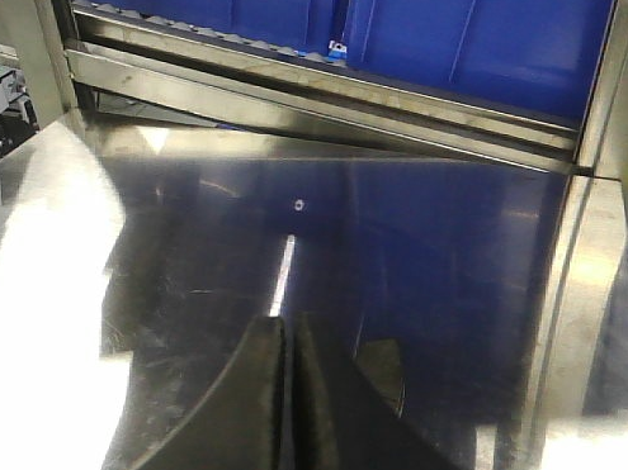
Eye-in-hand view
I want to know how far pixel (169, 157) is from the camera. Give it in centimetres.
65.3
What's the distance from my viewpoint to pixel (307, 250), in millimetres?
534
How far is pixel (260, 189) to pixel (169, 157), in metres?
0.117
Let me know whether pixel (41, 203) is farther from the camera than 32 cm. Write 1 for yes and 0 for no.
1
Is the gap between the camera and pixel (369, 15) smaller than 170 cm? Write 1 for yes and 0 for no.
1
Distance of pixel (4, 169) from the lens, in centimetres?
63.9
